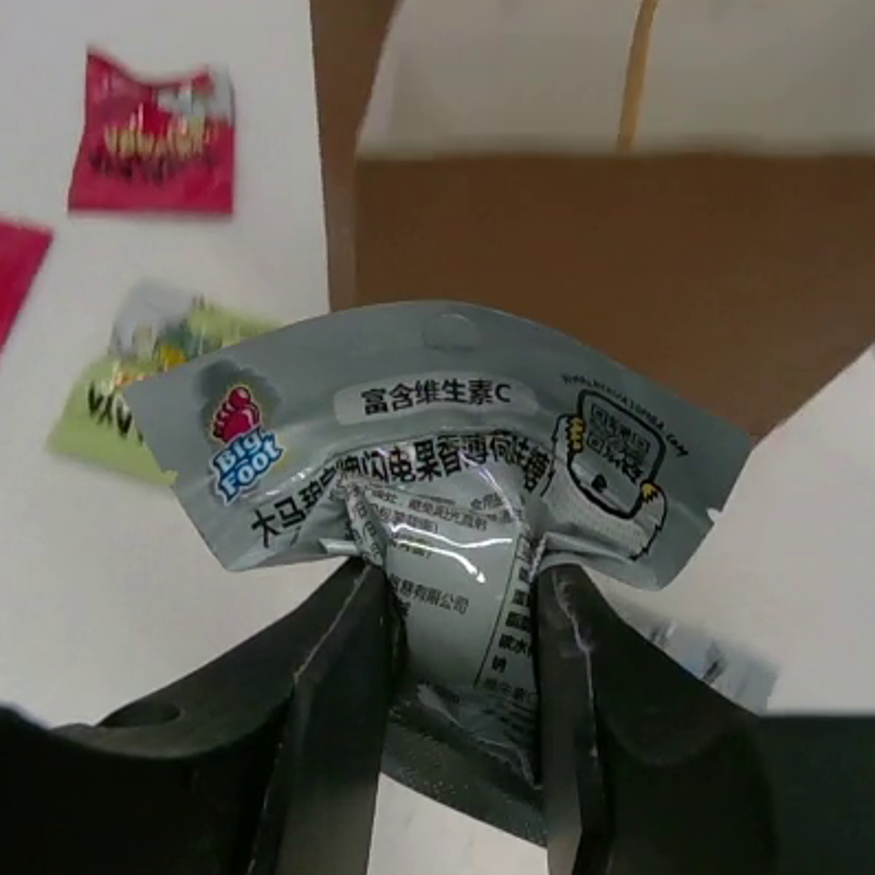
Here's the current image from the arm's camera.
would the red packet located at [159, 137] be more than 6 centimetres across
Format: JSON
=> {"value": true}
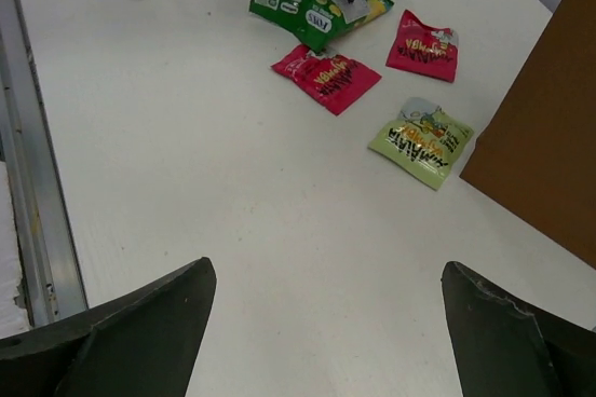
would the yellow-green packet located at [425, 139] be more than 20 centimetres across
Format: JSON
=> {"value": false}
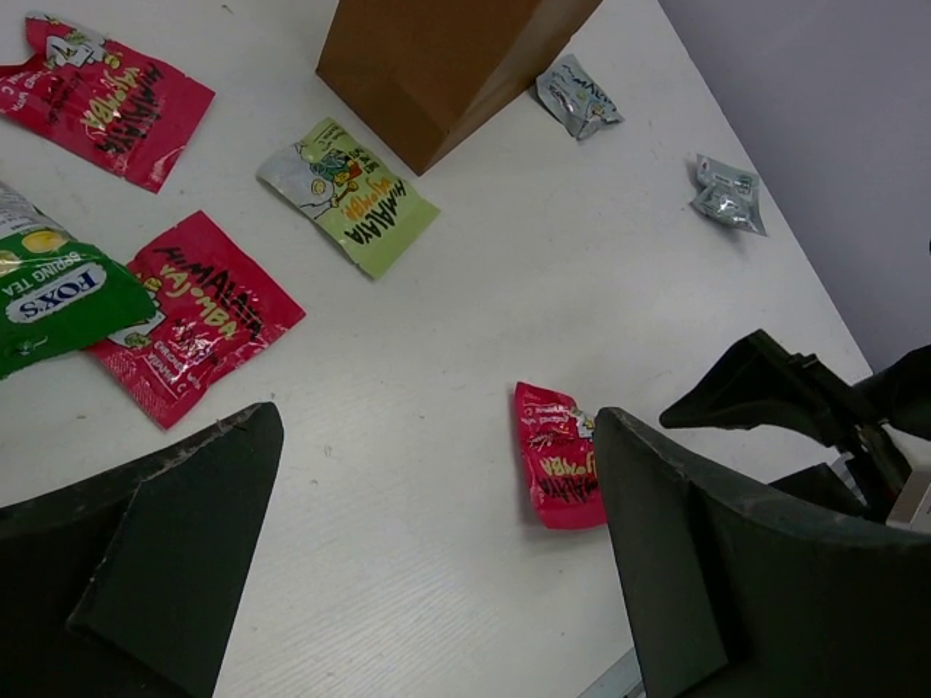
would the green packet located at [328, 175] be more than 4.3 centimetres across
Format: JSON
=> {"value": true}
